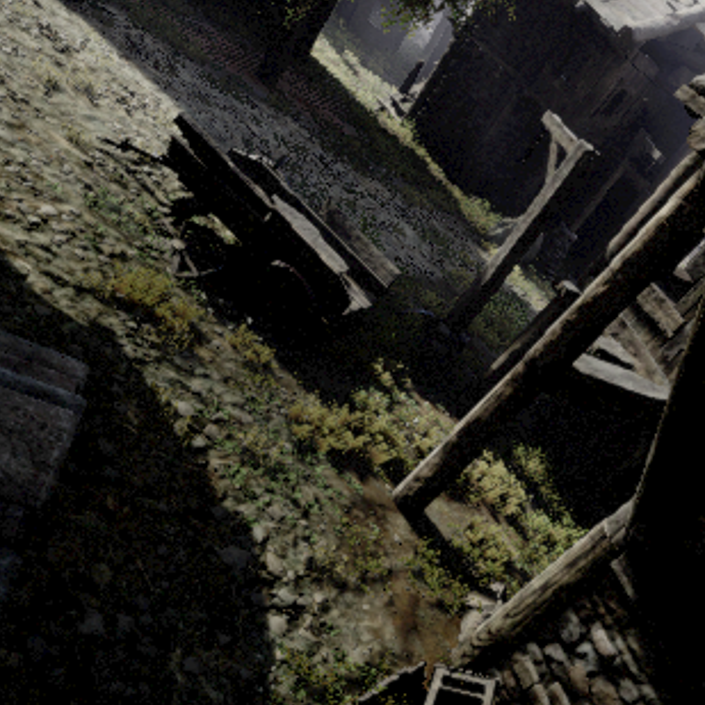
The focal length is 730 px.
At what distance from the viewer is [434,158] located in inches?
1014

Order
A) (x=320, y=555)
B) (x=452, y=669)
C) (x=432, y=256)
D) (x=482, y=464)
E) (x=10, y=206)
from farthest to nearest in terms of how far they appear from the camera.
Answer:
(x=432, y=256) → (x=482, y=464) → (x=10, y=206) → (x=320, y=555) → (x=452, y=669)

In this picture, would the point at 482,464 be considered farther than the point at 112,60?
No

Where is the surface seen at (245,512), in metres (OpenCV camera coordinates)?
(-0.99, 1.55, 7.15)

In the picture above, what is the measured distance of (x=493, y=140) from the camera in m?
24.9

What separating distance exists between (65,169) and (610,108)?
61.4 ft

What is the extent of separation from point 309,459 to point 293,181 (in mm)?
8522

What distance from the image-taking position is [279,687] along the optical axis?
225 inches

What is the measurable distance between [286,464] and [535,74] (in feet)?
63.9

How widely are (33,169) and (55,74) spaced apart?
10.1 ft

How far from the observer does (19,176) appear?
378 inches

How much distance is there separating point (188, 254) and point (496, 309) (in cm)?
868

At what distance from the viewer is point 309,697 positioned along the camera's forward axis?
5796 millimetres

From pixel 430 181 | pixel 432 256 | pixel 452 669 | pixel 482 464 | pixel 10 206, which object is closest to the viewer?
pixel 452 669

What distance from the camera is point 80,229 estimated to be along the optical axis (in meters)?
9.47

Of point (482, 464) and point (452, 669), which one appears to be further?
point (482, 464)

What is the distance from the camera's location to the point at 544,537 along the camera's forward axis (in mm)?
10305

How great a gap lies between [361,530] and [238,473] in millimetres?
1494

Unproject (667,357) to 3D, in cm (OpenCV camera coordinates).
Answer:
(409, 4, 900)

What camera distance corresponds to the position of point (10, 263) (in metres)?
8.16

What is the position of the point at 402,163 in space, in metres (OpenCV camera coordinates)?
(1.68, -5.65, 23.20)

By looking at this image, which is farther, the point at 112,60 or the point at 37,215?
the point at 112,60

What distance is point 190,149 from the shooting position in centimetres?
1036
